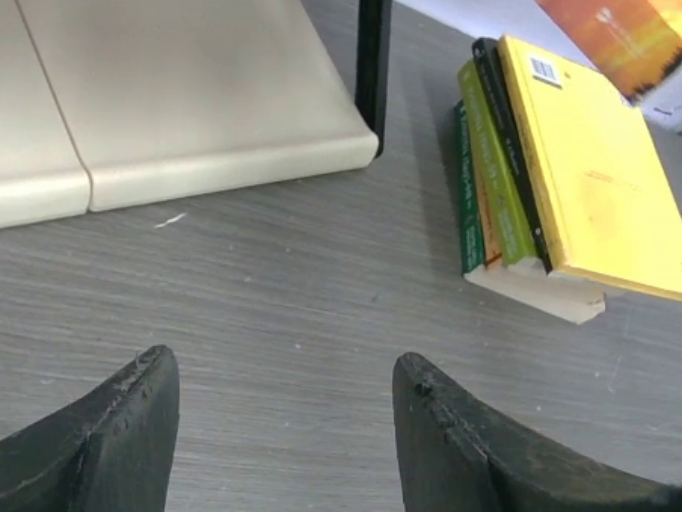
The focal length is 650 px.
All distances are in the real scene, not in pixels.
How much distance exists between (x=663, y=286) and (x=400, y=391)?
0.42 meters

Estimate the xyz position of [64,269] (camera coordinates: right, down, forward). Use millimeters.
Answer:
(-157, 8, 358)

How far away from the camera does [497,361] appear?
0.51 meters

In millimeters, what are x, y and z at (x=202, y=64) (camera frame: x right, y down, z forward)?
(-96, -132, 453)

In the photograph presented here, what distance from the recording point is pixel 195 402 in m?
0.36

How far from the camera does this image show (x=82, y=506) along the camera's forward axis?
7.8 cm

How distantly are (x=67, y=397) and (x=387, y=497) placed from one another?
20.1cm

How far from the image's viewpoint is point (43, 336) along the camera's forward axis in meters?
0.34

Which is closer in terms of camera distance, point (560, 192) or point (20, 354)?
point (20, 354)

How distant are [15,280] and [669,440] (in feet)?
1.75

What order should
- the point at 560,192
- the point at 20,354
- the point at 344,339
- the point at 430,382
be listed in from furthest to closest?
1. the point at 560,192
2. the point at 344,339
3. the point at 20,354
4. the point at 430,382

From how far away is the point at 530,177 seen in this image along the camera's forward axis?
493mm

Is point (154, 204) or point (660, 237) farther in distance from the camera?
point (660, 237)

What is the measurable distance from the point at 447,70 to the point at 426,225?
0.667ft

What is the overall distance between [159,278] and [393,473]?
0.19 metres

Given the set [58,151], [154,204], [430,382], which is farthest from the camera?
[154,204]

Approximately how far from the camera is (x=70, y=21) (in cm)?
41.0

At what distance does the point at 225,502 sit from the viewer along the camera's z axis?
13.59 inches

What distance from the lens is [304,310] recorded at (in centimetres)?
43.3

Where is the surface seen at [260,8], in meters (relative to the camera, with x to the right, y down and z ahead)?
(-0.063, -0.191, 0.512)

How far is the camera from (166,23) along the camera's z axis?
0.45m

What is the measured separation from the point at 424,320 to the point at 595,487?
41.8 centimetres

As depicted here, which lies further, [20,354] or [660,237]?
[660,237]
